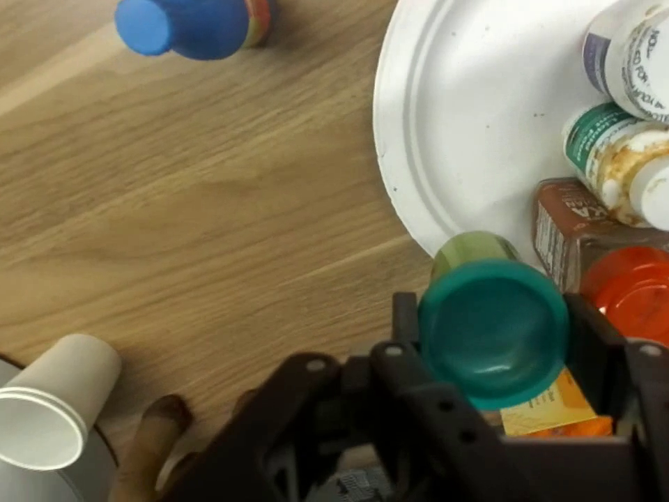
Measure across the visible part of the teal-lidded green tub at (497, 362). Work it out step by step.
True size ≈ 4.9 cm
Edges: (434, 278), (553, 380)
Apparent size = √((553 − 434)² + (380 − 278)²) = 157 px
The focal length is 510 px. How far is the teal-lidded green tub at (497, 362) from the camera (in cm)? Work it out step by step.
Distance = focal length × true size ÷ apparent size = 510 × 4.9 ÷ 157 = 15.9 cm
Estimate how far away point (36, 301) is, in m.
0.33
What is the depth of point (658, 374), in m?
0.11
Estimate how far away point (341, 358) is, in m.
0.35
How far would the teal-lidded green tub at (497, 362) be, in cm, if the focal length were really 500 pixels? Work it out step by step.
Distance = focal length × true size ÷ apparent size = 500 × 4.9 ÷ 157 = 15.6 cm
